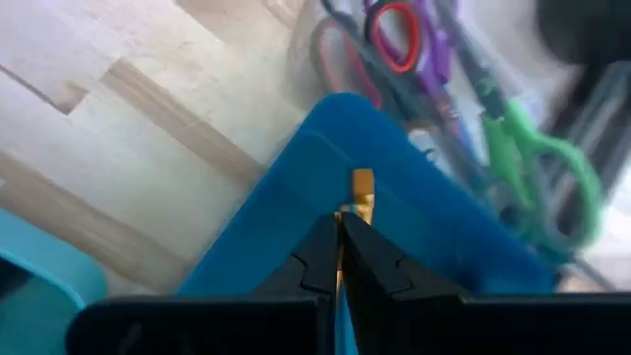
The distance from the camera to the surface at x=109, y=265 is 7.1 in.
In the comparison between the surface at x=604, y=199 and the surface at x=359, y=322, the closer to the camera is the surface at x=359, y=322.
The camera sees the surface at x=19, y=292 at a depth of 6.5 in.
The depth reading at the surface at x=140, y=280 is 7.3 in.
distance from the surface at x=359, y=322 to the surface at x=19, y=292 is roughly 7.4 in
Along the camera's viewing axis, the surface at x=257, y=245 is 8.1 in out.
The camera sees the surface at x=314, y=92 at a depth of 8.4 in.
